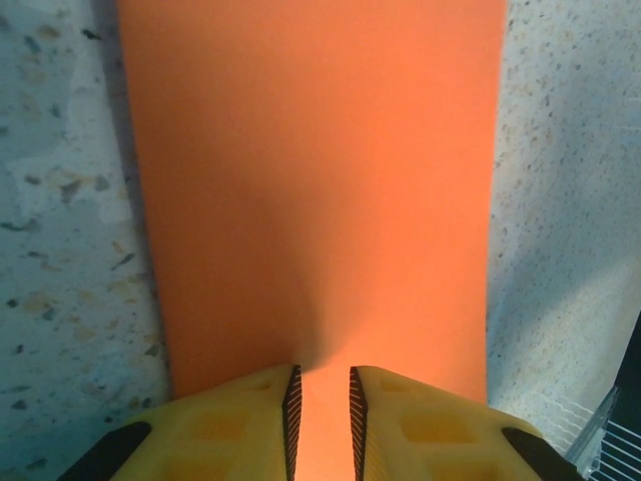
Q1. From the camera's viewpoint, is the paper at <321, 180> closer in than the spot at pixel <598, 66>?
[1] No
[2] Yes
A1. [2]

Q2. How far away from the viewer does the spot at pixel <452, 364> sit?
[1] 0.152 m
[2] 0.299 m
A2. [1]

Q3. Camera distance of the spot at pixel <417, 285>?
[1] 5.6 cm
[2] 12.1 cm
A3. [2]

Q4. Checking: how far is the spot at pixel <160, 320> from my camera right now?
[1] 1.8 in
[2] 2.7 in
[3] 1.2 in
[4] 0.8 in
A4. [2]

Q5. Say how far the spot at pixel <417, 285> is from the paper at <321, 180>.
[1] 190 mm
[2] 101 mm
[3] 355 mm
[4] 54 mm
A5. [4]

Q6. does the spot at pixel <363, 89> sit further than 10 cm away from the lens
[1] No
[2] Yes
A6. [1]

